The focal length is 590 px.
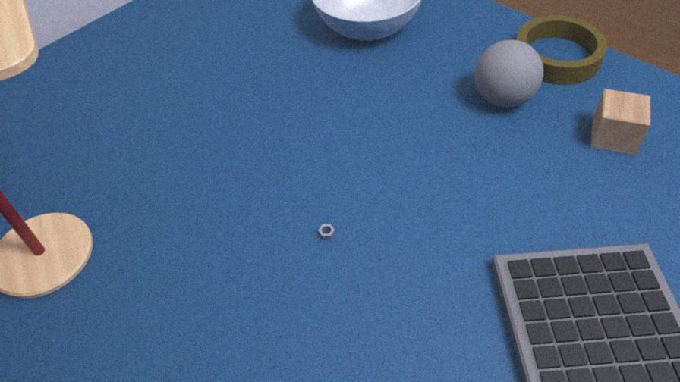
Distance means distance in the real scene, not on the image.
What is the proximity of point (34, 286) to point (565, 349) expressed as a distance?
0.432 metres

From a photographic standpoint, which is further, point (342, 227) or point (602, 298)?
point (342, 227)

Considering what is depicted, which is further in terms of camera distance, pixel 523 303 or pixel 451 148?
pixel 451 148

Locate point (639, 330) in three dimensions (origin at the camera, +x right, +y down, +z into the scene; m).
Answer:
(0.223, 0.104, 0.440)

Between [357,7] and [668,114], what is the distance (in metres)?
0.382

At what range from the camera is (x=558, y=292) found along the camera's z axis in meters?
0.463

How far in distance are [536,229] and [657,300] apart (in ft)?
0.363

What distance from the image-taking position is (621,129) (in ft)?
1.822

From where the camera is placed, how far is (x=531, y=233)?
0.521m

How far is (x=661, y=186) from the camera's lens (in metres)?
0.548

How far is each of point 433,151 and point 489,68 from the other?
98mm

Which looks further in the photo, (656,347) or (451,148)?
(451,148)

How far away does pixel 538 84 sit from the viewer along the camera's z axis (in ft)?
1.937

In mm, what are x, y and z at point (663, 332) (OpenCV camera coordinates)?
(240, 105, 437)

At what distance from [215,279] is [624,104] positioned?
413 mm

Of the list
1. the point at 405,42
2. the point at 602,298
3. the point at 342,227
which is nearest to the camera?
the point at 602,298

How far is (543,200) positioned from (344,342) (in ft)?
0.753

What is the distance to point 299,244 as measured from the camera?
52.7cm

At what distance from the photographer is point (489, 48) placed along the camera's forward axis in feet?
1.967

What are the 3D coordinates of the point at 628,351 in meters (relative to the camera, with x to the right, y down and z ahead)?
(0.210, 0.117, 0.429)

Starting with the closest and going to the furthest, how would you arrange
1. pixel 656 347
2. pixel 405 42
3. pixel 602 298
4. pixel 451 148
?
1. pixel 656 347
2. pixel 602 298
3. pixel 451 148
4. pixel 405 42

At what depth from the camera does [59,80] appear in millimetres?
697

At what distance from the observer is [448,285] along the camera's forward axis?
1.614ft
